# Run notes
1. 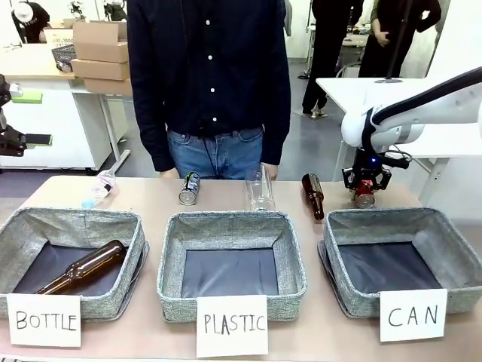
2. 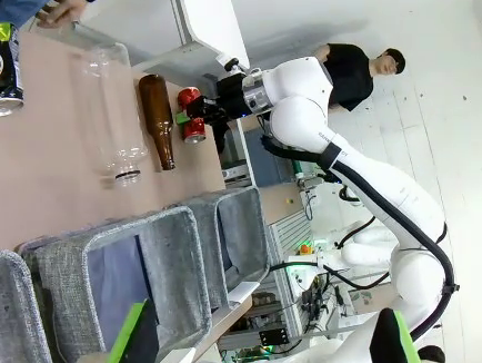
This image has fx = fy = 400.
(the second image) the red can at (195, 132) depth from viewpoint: 0.93 m
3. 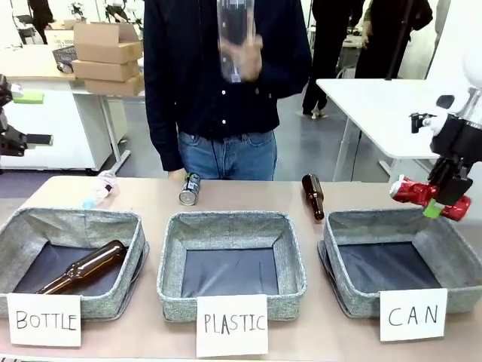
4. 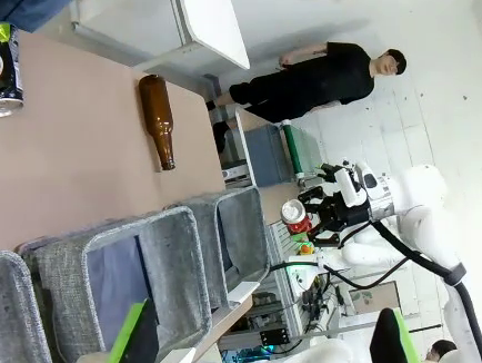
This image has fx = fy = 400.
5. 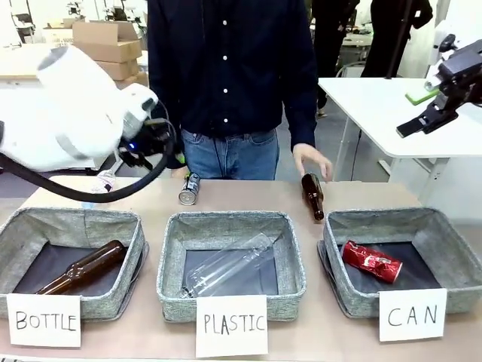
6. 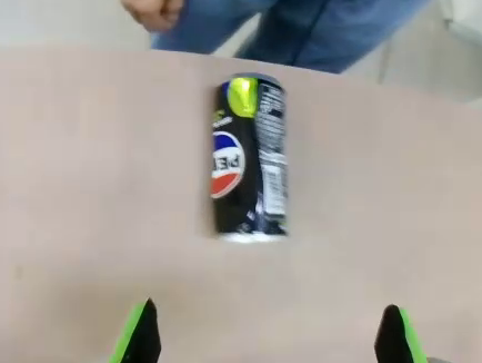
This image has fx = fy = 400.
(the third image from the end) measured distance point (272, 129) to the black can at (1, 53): 1.70 m
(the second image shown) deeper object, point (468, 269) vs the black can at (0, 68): Point (468, 269)
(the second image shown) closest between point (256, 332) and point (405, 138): Point (256, 332)
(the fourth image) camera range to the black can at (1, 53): 0.42 m
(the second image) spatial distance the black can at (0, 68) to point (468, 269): 3.89 m
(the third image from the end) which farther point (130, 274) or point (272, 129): Point (272, 129)
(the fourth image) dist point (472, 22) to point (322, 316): 3.26 m
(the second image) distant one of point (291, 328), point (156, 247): Point (291, 328)
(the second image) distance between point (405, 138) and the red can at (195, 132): 3.17 m
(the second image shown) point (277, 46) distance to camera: 3.63 m
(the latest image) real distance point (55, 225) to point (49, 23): 1.13 m
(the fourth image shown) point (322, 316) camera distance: 2.29 m
